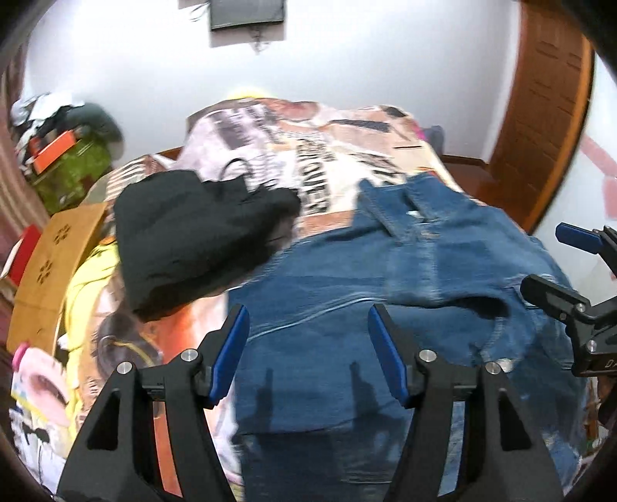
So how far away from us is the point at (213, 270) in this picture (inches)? Roughly 11.7 inches.
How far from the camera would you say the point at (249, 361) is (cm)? 21.6 centimeters.
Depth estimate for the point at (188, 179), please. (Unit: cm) Approximately 39.5 centimeters.
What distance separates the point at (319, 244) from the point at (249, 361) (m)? It comes to 0.166 meters.
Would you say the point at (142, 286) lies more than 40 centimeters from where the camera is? No
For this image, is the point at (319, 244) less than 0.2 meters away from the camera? No
